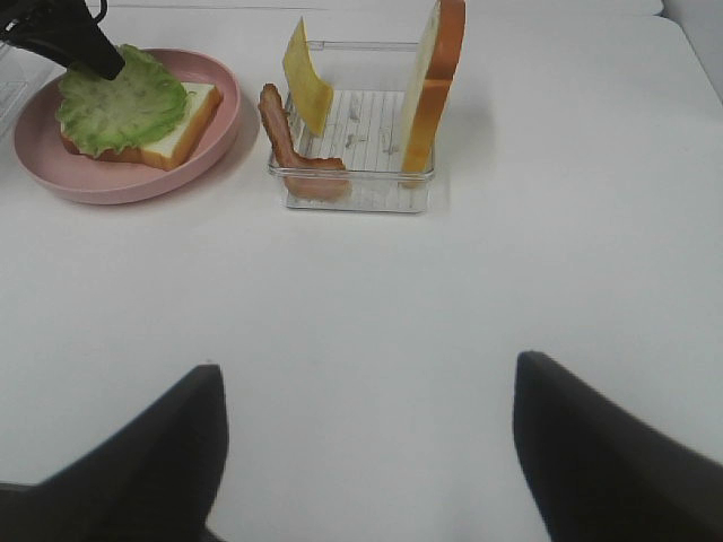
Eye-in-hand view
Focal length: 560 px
Gripper frame: the upright bread slice at pixel (x=435, y=79)'s up/down offset from the tool axis? Measure in inches. To line the gripper up with the upright bread slice at pixel (x=435, y=79) in its own frame, it must move 1.6 in up.
Before grasping the upright bread slice at pixel (x=435, y=79), should you move the gripper right? Answer yes or no. yes
does the tool need to go right to center on the bacon strip at pixel (x=284, y=140)
Answer yes or no. no
